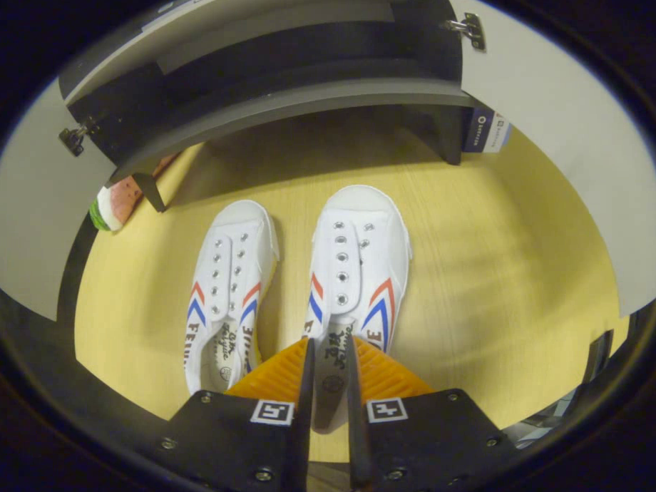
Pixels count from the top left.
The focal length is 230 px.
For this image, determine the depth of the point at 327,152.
~0.304 meters

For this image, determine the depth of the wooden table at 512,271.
~0.180 meters

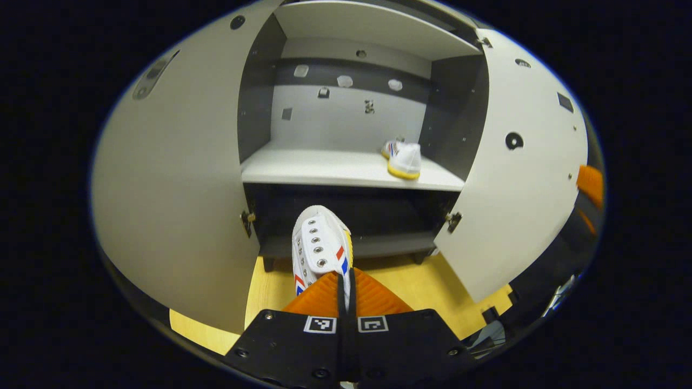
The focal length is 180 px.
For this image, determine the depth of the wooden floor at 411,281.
~0.408 meters

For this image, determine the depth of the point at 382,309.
~0.081 meters

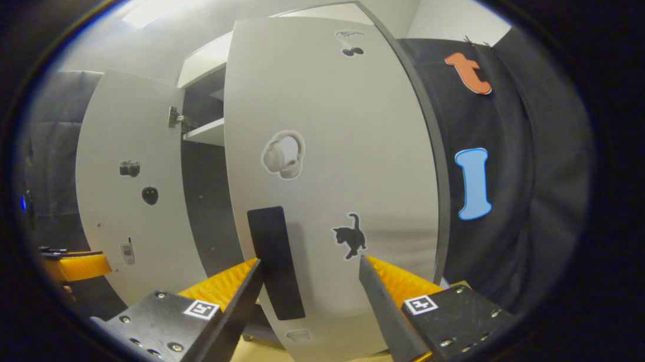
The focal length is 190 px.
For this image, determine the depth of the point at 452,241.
~0.579 meters

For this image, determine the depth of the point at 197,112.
~0.410 meters

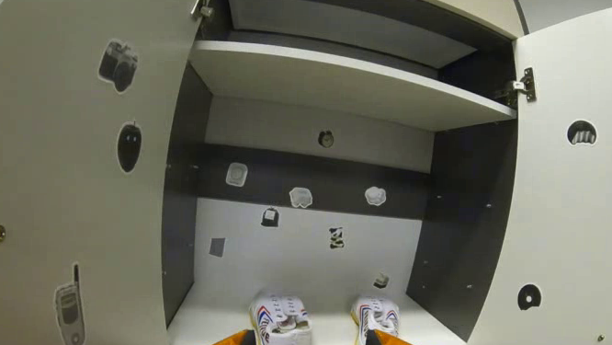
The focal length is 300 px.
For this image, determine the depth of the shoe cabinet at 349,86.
~0.408 meters

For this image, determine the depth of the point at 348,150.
~0.604 meters

